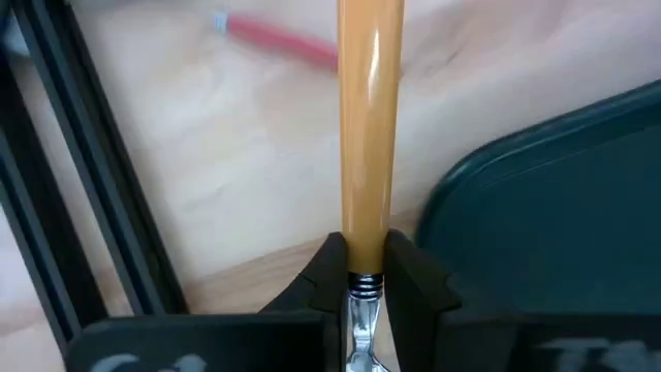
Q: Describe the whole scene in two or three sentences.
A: A black gripper holds a utensil with a smooth orange-yellow handle and a shiny metal end above a pale, wood-like surface. A dark green item is on the right and dark, straight bars run along the left. A blurry pinkish-red stick-like object lies near the top.
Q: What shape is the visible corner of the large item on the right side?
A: The corner is rounded.
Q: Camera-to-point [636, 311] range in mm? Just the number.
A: 178
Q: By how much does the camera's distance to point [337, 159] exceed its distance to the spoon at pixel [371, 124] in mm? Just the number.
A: 103
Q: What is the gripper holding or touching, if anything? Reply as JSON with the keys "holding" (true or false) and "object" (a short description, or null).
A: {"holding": true, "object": "utensil with an orange-yellow handle and a shiny metal end"}
